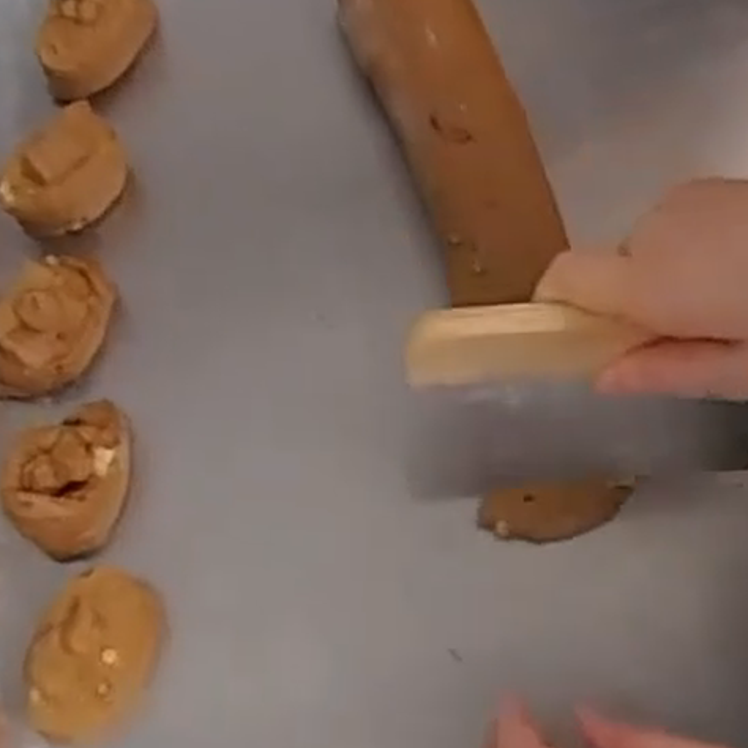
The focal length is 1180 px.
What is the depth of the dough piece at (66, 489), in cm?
49.6
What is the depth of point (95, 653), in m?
0.450
